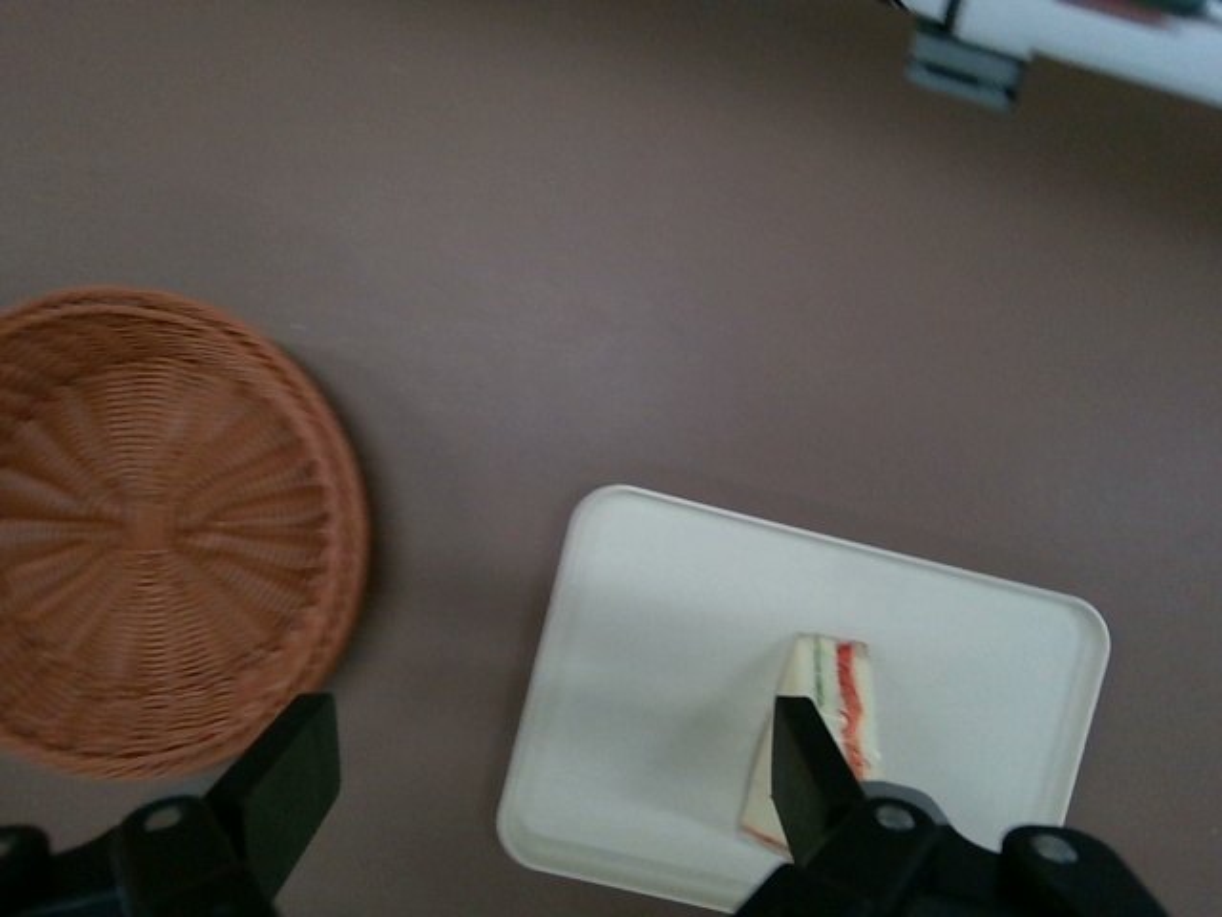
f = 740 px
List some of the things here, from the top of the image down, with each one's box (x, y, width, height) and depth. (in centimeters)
brown wicker basket: [0, 288, 369, 490]; 47.3 cm
white rectangular tray: [498, 487, 611, 424]; 50.0 cm

